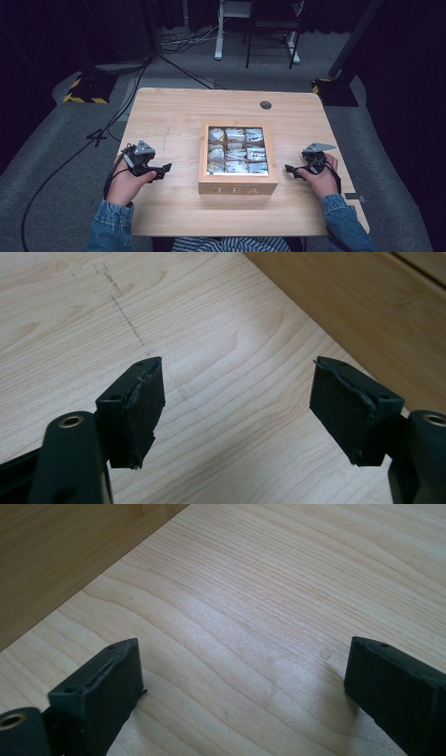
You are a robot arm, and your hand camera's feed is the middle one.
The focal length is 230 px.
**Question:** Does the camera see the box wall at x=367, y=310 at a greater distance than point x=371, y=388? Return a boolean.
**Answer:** True

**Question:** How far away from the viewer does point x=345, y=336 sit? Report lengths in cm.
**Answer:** Close to 18.0 cm.

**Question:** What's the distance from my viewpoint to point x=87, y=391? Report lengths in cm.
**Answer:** Point x=87, y=391 sits about 16.1 cm away.

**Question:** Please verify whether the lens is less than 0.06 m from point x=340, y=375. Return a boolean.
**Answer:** False

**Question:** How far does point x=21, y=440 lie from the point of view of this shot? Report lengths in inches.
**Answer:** Approximately 5.7 in.

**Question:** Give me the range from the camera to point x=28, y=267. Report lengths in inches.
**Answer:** It's roughly 8.3 in from the lens.

